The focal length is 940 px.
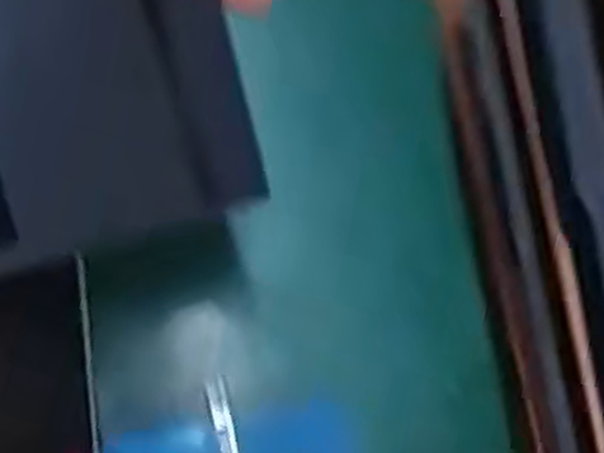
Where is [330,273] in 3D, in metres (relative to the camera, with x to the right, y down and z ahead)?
(0.009, 0.015, 0.303)

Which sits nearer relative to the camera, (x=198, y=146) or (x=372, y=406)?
(x=198, y=146)

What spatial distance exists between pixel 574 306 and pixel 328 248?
91mm

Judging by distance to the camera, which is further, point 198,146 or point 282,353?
point 282,353

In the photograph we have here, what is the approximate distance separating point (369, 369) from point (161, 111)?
0.356ft

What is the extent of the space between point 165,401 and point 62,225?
8.7cm

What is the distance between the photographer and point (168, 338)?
0.292m

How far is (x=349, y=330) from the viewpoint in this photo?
29.5cm

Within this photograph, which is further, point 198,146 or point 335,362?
point 335,362

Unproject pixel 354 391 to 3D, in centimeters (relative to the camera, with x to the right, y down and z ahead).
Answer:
(1.6, 5.1, 28.6)

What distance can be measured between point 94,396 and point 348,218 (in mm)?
100

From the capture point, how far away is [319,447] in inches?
10.94

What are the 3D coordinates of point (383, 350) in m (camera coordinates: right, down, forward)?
(0.025, 0.039, 0.292)

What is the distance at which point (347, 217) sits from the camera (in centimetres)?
31.0

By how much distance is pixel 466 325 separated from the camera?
0.296 meters

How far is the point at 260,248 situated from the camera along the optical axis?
12.10 inches

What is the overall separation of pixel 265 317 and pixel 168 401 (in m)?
0.041

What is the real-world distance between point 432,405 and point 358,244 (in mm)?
57

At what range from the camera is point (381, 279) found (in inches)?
11.84

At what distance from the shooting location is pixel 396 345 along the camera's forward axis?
0.293 metres

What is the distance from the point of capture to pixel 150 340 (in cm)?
29.1
